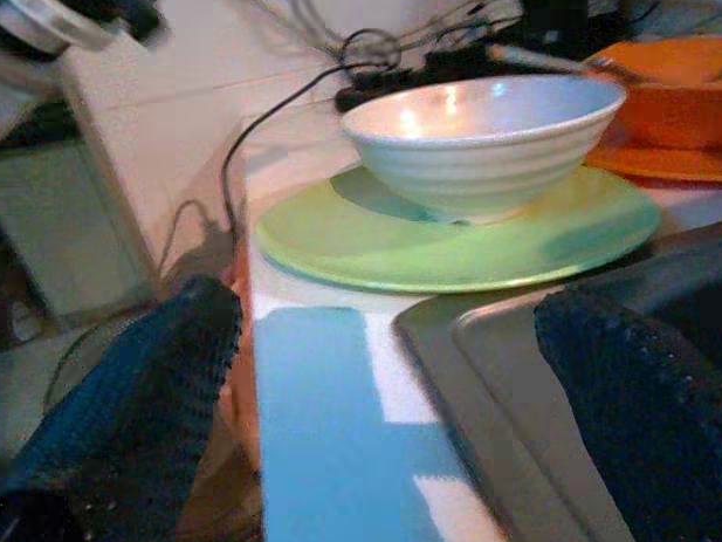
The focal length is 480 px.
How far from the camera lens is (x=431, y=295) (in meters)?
0.230

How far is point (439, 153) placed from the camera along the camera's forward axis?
0.215 metres

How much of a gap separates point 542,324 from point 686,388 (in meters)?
0.037

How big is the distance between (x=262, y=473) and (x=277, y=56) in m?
0.698

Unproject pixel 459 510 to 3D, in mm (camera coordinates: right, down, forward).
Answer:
(29, 70, 137)

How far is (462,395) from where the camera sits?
6.78 inches

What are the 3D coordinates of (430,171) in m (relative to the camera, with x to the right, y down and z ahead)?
(0.034, -0.049, 0.227)

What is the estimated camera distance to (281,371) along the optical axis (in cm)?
20.7

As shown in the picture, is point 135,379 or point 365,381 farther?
point 365,381

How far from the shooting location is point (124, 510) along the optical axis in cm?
6.0

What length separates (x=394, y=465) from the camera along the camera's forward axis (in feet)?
0.509

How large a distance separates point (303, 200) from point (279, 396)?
0.183 m

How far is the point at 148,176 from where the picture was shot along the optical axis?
0.792m

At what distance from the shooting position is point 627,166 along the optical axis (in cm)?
30.6

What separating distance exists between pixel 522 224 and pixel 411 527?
0.606 feet

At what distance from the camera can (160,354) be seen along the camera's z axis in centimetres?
6.8

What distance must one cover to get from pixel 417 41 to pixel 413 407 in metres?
0.713

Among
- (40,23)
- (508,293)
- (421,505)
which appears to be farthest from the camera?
(40,23)

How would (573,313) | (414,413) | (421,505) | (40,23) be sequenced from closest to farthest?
(573,313), (421,505), (414,413), (40,23)

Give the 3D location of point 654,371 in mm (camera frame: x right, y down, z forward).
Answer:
(43, 15, 67)

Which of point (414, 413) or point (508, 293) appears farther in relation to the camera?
point (508, 293)

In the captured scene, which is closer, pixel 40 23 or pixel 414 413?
pixel 414 413

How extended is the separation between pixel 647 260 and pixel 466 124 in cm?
15.7
